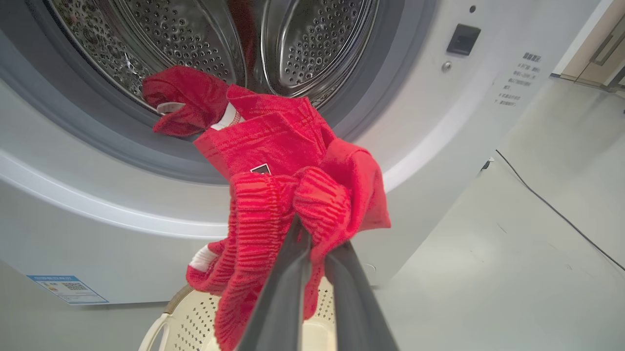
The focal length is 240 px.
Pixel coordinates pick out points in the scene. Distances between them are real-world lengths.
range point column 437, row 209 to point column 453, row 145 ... 0.11 m
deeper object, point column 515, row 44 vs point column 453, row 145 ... point column 453, row 145
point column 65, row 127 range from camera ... 0.18 m
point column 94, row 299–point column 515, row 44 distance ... 0.61 m
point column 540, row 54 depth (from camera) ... 0.17 m
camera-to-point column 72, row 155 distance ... 0.20 m
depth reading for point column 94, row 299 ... 0.36 m
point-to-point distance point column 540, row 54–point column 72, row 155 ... 0.39 m
